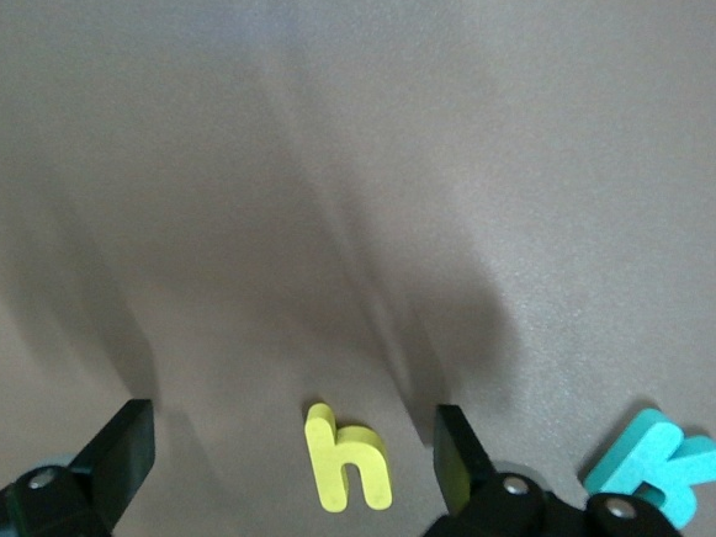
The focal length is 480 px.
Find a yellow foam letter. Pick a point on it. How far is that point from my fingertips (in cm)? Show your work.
Where the fingertips would meet: at (295, 427), depth ≈ 16.4 cm
Yellow foam letter: at (355, 445), depth ≈ 14.6 cm
Forward = object depth − fingertip depth = 14.6 − 16.4 = -1.8 cm
Right of the fingertips ≈ 2.0 cm
Down from the fingertips ≈ -0.1 cm
Total distance = √(forward² + right² + down²) = √((-1.8)² + 2.0² + (-0.1)²) = 2.7 cm
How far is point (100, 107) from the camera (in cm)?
14.2
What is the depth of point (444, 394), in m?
0.146
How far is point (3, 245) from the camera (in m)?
0.156
